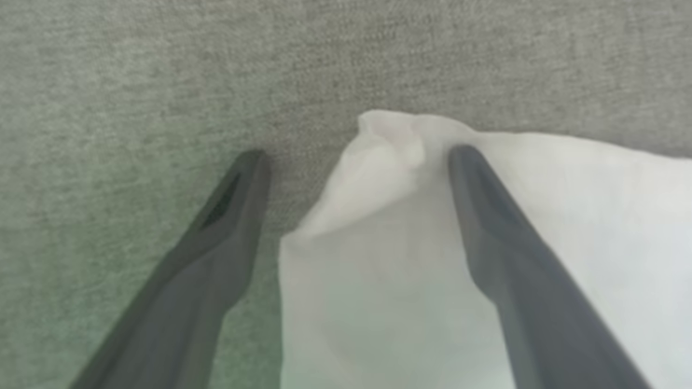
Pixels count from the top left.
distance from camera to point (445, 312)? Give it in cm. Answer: 11.1 centimeters.
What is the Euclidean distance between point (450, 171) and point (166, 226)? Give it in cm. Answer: 6.2 centimeters.
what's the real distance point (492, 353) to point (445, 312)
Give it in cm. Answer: 1.5 centimeters.
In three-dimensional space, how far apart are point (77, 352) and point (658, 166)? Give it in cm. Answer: 13.7 centimeters.
